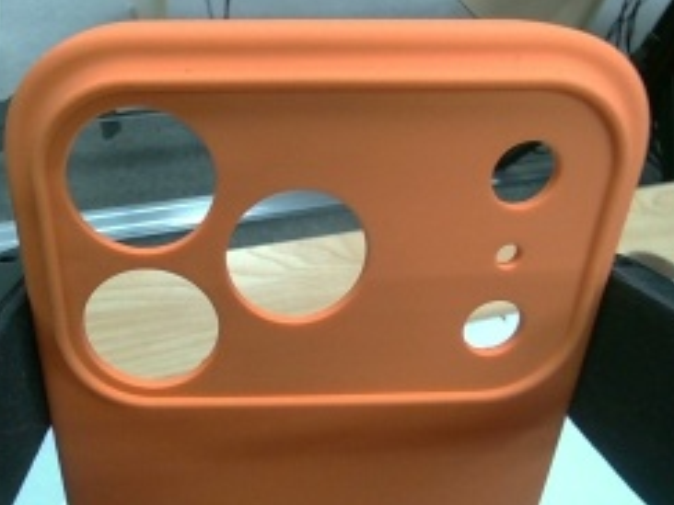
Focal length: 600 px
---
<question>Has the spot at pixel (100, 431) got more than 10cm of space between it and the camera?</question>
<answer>no</answer>
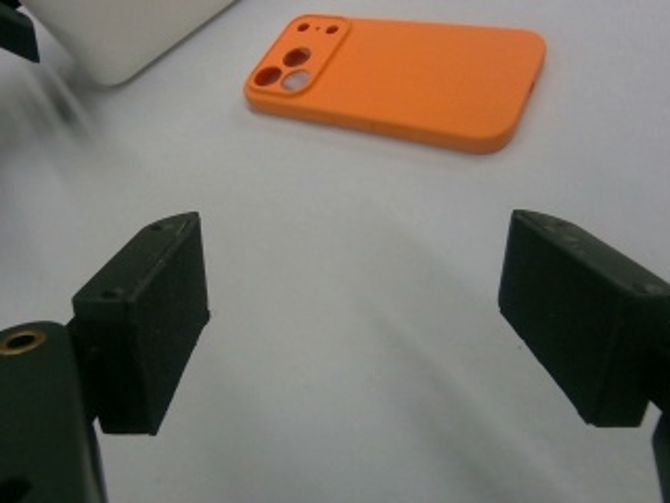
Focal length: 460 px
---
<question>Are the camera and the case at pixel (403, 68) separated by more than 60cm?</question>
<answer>no</answer>
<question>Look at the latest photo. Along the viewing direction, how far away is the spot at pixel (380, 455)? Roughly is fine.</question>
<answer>15cm</answer>
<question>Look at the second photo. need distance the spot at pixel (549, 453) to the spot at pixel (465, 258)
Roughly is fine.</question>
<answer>7cm</answer>
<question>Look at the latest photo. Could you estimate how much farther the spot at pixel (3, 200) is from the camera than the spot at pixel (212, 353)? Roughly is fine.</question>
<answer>10cm</answer>
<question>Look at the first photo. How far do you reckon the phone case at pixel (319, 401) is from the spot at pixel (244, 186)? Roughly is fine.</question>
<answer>3cm</answer>
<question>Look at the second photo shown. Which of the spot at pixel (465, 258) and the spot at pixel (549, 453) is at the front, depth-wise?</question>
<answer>the spot at pixel (549, 453)</answer>
